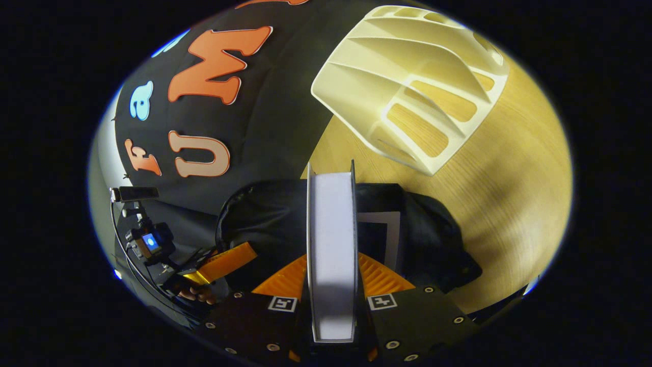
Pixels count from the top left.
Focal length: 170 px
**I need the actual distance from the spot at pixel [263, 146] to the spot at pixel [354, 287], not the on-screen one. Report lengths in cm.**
65.4 cm

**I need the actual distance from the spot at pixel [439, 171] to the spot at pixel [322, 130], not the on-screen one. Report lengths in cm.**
51.6 cm

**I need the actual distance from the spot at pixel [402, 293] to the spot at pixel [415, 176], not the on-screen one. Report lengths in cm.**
26.0 cm

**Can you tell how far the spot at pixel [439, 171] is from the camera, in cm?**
23.8 cm

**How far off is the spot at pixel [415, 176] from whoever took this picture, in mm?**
274 mm

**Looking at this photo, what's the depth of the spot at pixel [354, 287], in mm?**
93 mm

